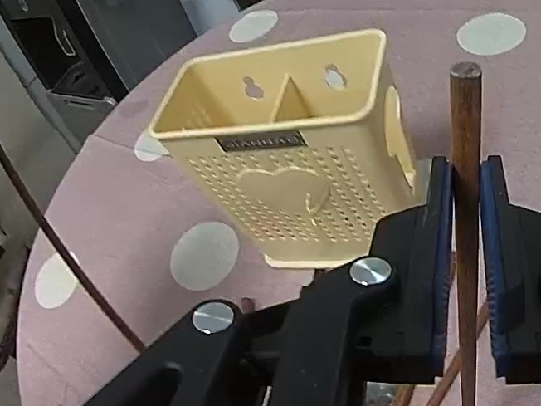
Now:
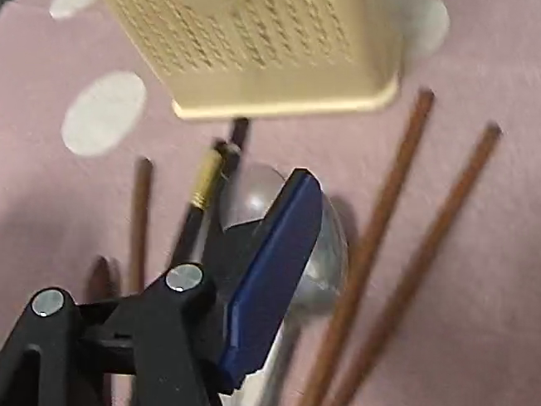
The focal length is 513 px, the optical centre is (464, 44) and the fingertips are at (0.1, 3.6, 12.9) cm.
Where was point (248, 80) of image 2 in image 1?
[322, 246]
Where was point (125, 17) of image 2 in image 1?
[229, 209]
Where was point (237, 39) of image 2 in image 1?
[315, 226]
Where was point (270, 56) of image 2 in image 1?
[338, 235]
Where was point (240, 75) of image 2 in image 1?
[316, 243]
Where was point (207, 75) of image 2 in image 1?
[292, 242]
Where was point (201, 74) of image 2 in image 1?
[287, 241]
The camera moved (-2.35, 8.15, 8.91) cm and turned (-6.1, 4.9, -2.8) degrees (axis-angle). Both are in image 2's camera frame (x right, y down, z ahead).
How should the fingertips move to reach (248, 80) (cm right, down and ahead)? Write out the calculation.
Same point in image 1: (322, 246)
Lens distortion: too large to triangulate
Depth by eye ≈ 23.8 cm
Right of the camera ≈ -10.7 cm
Down from the camera ≈ 1.8 cm
Offset = (right, down, depth) − fingertips = (-10.7, 1.8, 23.8) − (0.1, 3.6, 12.9) = (-10.8, -1.8, 10.9) cm
Would closing now pinch that exact spot? no
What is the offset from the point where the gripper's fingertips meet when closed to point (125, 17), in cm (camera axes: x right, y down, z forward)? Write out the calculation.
Same point in image 1: (229, 209)
Lens distortion: too large to triangulate
Depth by eye ≈ 20.4 cm
Right of the camera ≈ -16.1 cm
Down from the camera ≈ -1.2 cm
Offset = (right, down, depth) − fingertips = (-16.1, -1.2, 20.4) − (0.1, 3.6, 12.9) = (-16.2, -4.8, 7.5) cm
Would closing now pinch that exact spot? no
